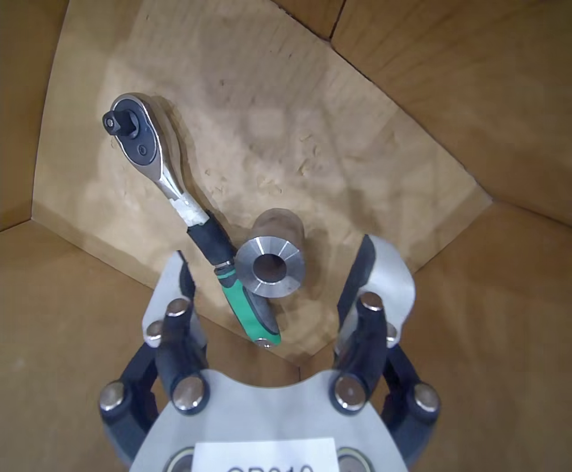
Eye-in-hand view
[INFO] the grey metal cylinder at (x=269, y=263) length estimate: 0.057 metres
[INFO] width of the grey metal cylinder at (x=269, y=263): 0.036 metres
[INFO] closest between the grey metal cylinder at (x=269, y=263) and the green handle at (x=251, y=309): the grey metal cylinder
